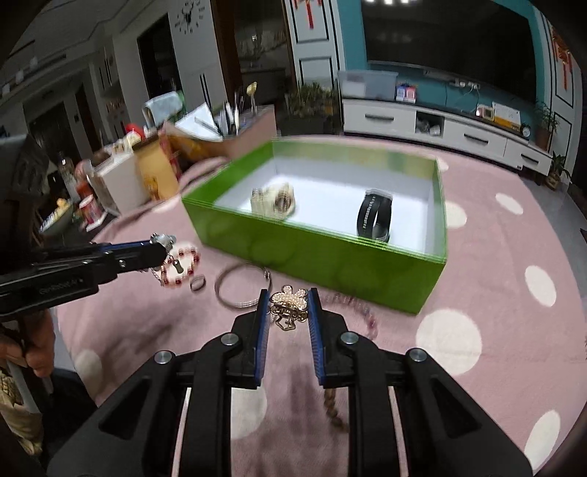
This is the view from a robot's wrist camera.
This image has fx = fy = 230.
Prompt: what's the real distance the point at (219, 117) to the point at (204, 157)
(Unit: meters) Round it. Return JSON.
Response: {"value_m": 0.12}

Prompt: what's the real distance the point at (120, 314) to the point at (358, 112)
(Unit: meters) Round it. Return JSON.
Response: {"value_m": 1.89}

Prompt: what's the real distance the point at (148, 76) to the point at (415, 317)
(Unit: meters) Round it. Return JSON.
Response: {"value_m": 4.36}

Prompt: how far away is the point at (358, 112) from the camera in this shot
(Unit: meters) Round it. Return JSON.
Response: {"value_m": 1.54}

Prompt: Depth to the point at (204, 157), please. (Unit: meters) Round it. Return JSON.
Response: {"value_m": 0.51}

Prompt: Depth-wise, which is further back, the point at (449, 258) or the point at (415, 317)? Return JSON.
Response: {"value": "point at (449, 258)"}

Prompt: camera to the point at (219, 117) distance pls
(Unit: meters) Round it. Return JSON.
Response: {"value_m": 0.52}

